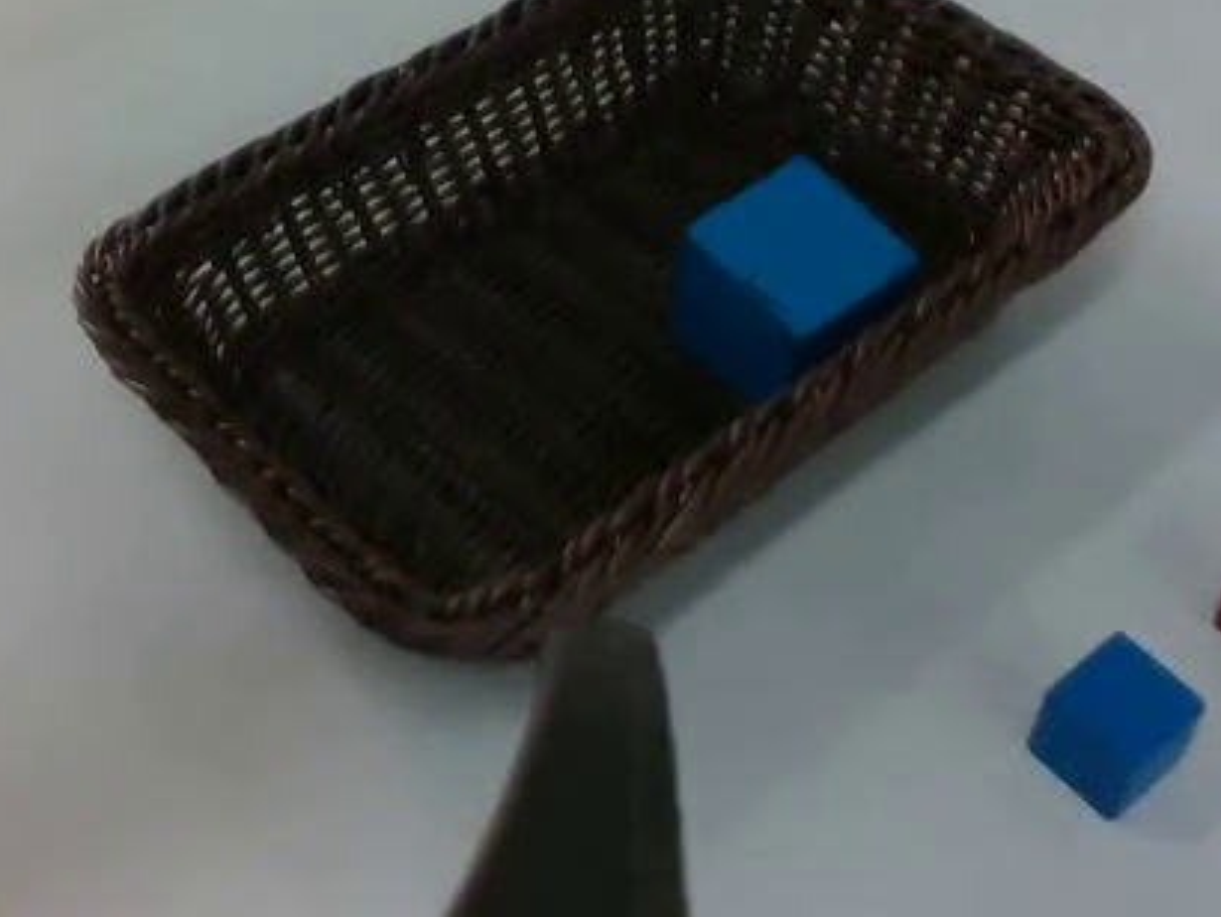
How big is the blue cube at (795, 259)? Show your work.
Real size ≈ 6.9 cm
Edges: (688, 349), (862, 204)
Apparent size = √((862 − 688)² + (349 − 204)²) = 226 px
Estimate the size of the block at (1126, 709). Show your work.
Real size ≈ 3.9 cm
Edges: (1063, 782), (1164, 667)
Apparent size = √((1164 − 1063)² + (782 − 667)²) = 153 px
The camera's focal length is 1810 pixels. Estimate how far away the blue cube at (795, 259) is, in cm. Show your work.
Distance from the camera = focal length × real size ÷ apparent size = 1810 × 6.9 ÷ 226 = 55.3 cm
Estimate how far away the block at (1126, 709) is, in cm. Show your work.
Distance from the camera = focal length × real size ÷ apparent size = 1810 × 3.9 ÷ 153 = 46.1 cm
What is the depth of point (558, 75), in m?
0.628
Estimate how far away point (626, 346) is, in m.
0.581
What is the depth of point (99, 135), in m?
0.681
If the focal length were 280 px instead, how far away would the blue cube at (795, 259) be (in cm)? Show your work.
Distance from the camera = focal length × real size ÷ apparent size = 280 × 6.9 ÷ 226 = 8.5 cm
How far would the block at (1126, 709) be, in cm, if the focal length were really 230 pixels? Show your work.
Distance from the camera = focal length × real size ÷ apparent size = 230 × 3.9 ÷ 153 = 5.9 cm
